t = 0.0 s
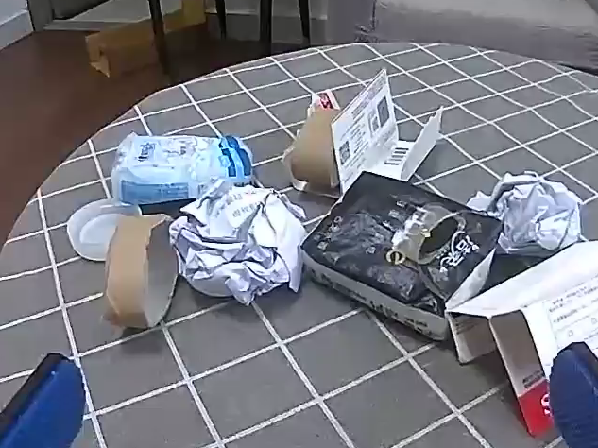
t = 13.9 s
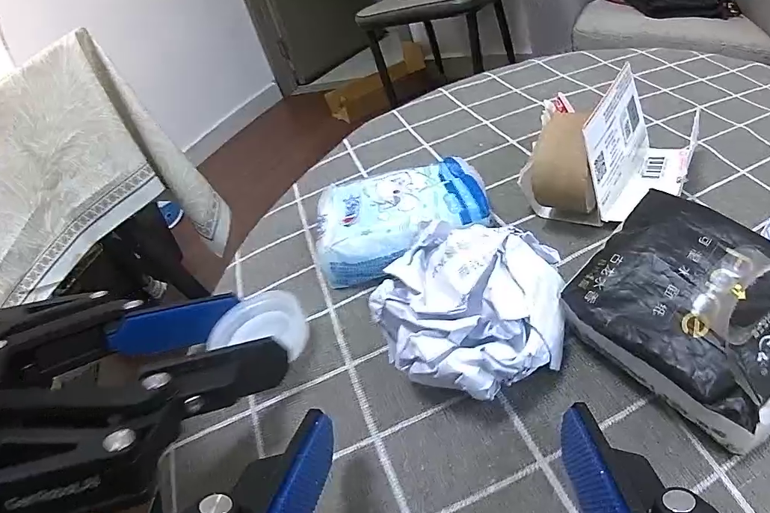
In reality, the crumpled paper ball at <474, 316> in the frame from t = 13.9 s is 5.8 cm wide.
